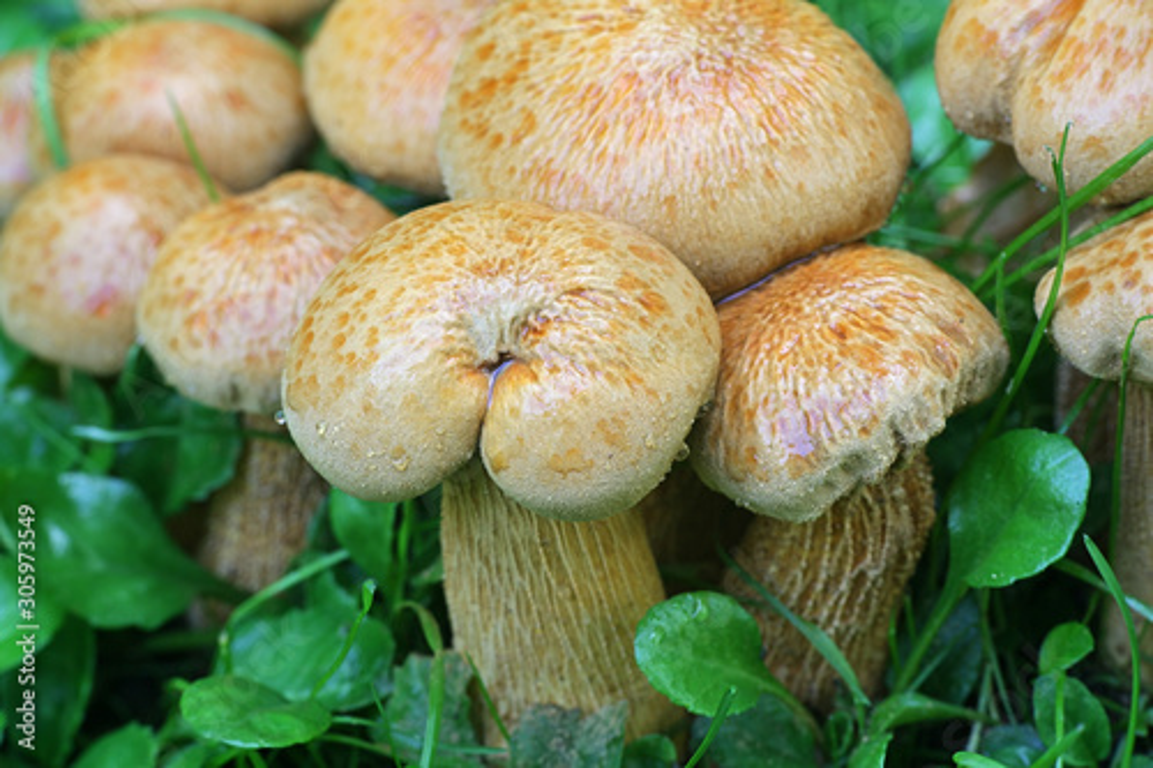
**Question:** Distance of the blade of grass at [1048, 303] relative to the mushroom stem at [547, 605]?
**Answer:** 0.094 meters.

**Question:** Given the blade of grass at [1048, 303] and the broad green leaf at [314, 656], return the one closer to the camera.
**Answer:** The blade of grass.

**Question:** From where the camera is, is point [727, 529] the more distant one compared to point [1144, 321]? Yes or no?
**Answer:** Yes.

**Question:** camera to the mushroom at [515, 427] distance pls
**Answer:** 0.258 meters.

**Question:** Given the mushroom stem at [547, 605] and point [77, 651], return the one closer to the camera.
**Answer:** The mushroom stem at [547, 605].

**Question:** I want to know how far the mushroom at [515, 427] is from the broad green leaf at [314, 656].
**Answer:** 0.085 meters.

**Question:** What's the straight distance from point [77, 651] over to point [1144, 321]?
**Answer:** 0.209 meters.

